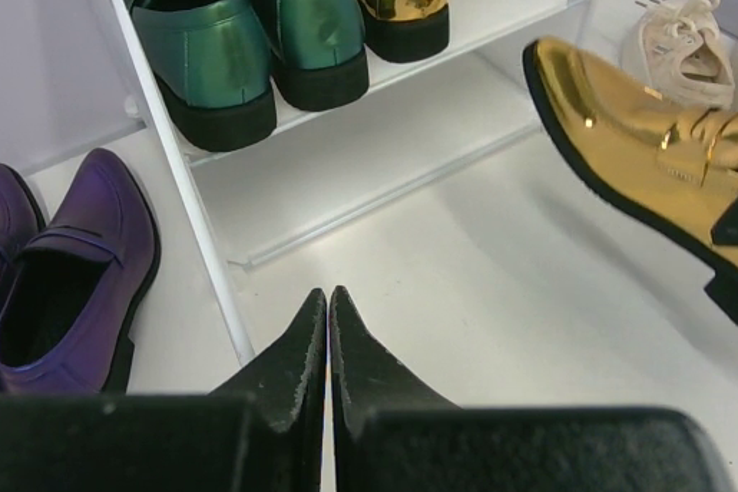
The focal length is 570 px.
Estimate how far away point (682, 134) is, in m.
0.362
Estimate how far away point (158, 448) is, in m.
0.033
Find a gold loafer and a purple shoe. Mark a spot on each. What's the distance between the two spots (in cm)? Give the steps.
Gold loafer: pixel (692, 172), depth ≈ 36.0 cm
Purple shoe: pixel (88, 270), depth ≈ 48.2 cm
Offset across the image ≈ 44.8 cm
Depth offset = 48.2 − 36.0 = 12.2 cm
Distance = √(offset across the image² + depth offset²) = √(44.8² + 12.2²) = 46.4 cm
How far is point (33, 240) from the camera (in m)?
0.481
